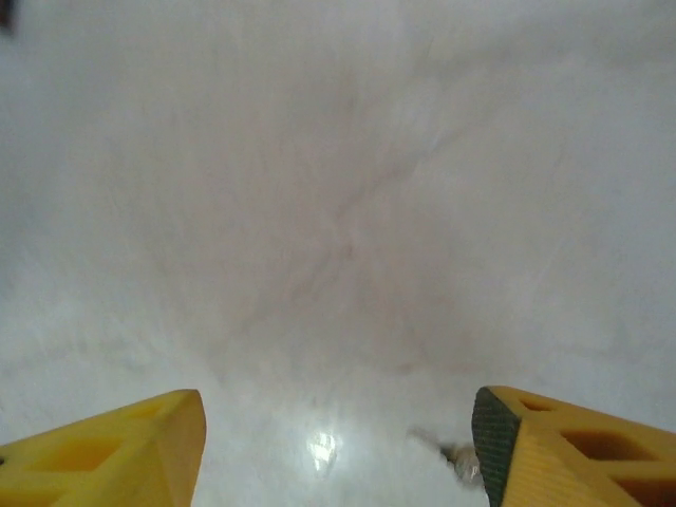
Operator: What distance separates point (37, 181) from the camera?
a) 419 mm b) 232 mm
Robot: b
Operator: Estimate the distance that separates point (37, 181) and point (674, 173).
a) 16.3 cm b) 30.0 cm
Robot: b
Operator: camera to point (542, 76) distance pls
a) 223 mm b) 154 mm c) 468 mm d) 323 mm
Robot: b
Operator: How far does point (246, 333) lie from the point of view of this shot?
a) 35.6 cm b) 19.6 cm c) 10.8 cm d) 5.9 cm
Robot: b
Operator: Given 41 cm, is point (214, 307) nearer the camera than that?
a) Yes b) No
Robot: a
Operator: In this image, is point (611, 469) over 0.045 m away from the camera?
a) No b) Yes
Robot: b
